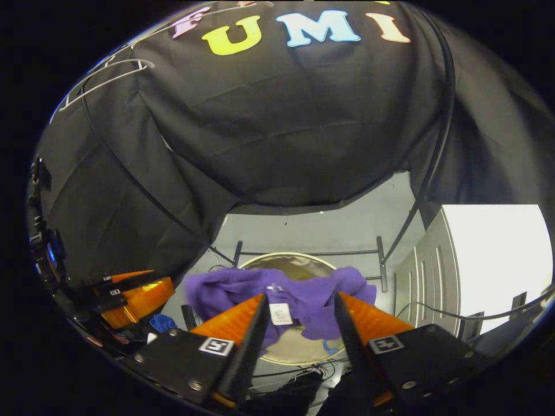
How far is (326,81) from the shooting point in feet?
2.265

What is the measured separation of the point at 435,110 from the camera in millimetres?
636

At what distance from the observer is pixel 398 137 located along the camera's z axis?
89.1 centimetres

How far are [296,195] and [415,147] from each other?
93.9cm

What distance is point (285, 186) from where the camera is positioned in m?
1.252

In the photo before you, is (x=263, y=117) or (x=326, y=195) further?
(x=326, y=195)

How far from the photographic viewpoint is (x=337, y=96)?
74.5cm

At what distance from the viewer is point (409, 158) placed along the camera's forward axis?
102.0 cm

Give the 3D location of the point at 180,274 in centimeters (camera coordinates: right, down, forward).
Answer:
(-81.5, 60.1, 127.6)

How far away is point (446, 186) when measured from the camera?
749 millimetres

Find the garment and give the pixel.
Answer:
(230, 288)

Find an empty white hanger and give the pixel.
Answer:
[103, 81]

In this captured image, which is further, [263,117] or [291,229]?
[291,229]

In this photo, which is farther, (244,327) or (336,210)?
(336,210)

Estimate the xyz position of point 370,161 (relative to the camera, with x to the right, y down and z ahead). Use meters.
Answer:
(0.579, -0.342, 1.032)

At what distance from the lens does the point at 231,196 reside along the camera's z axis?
4.746ft

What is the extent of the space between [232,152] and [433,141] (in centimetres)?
126.2

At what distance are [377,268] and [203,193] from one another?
1.309 meters

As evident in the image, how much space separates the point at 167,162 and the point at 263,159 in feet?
2.133

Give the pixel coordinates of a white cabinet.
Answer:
(485, 260)

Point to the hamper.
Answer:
(282, 257)
